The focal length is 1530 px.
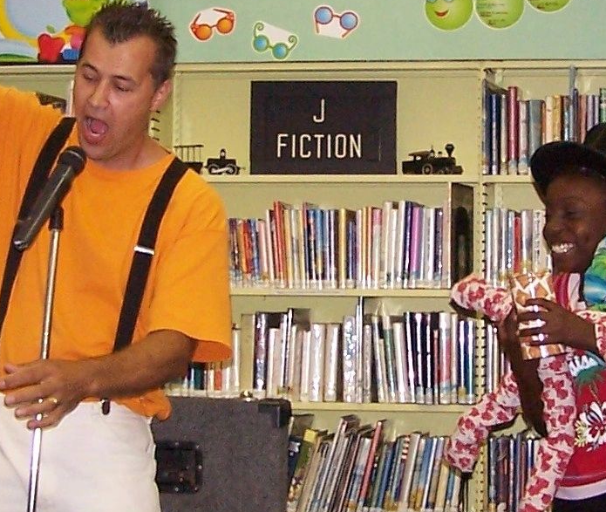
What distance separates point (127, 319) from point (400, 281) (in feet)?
7.02

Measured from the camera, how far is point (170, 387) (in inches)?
188

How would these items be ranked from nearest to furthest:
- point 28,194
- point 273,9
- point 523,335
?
point 28,194 < point 523,335 < point 273,9

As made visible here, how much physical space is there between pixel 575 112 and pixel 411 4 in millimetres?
607

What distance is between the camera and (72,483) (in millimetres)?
2572

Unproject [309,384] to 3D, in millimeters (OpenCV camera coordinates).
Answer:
(19, 401, 4771)

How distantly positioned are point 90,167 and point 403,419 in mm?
2443

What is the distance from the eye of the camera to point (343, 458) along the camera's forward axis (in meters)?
4.72

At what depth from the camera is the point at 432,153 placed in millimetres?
4747

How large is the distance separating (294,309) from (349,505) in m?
0.66

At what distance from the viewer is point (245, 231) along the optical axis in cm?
482

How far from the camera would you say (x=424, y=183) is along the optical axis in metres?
4.88

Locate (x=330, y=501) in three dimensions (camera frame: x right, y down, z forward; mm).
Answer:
(87, 763, 4716)

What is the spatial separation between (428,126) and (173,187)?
2379 mm

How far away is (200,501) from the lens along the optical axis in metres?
3.46

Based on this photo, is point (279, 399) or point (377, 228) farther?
point (377, 228)

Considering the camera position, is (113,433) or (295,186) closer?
(113,433)

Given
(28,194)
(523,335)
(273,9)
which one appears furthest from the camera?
(273,9)

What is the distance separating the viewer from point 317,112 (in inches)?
190

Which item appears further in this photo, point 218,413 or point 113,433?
point 218,413

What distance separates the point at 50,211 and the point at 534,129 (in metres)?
2.55

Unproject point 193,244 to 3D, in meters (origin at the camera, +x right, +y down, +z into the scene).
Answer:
(-0.20, -0.02, 2.74)

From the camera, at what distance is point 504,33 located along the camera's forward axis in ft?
14.9
